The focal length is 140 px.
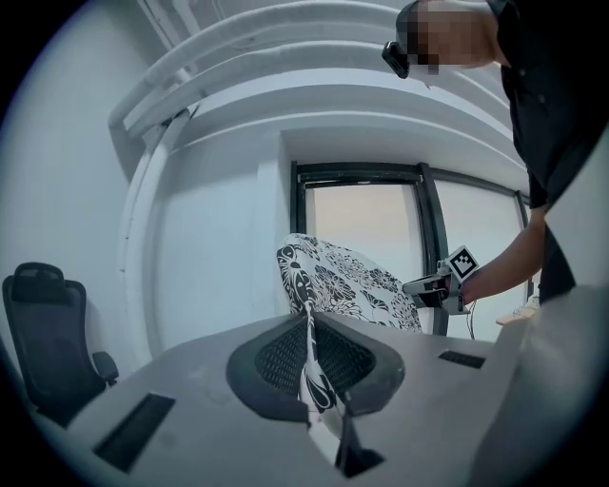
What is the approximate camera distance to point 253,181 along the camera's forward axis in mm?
565

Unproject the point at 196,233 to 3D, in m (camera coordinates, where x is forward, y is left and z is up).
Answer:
(0.601, 0.530, 0.047)

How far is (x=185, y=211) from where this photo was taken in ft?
2.024

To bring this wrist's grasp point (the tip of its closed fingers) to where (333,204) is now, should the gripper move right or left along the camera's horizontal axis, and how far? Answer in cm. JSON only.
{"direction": "right", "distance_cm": 14.1}

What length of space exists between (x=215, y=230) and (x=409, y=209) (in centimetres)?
98.2

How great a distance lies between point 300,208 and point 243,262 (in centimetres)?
39.2

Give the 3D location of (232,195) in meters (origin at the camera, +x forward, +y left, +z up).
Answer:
(0.570, 0.317, 0.208)

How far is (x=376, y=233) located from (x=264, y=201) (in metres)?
0.579

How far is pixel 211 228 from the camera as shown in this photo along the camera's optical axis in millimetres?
597

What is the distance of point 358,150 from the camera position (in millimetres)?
658

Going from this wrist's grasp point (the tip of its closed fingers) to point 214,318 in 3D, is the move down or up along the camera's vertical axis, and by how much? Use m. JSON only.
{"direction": "down", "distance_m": 0.277}

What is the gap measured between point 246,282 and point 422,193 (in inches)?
38.45

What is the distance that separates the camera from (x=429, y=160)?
597 mm

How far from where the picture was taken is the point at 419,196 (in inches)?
24.81

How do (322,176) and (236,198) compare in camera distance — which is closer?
(236,198)

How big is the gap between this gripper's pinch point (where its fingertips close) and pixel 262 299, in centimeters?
45.3

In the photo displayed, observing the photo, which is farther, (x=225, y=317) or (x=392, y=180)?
(x=392, y=180)

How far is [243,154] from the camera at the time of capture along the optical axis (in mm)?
577

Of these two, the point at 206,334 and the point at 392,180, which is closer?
the point at 206,334

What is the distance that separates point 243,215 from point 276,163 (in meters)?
0.260

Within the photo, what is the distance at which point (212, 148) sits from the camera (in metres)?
0.595

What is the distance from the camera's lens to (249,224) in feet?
1.861

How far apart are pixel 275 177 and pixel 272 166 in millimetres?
55

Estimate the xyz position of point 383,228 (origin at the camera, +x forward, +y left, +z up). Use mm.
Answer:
(705, -415, 76)

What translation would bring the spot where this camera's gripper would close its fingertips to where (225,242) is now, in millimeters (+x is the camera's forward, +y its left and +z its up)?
(471, 355, 58)
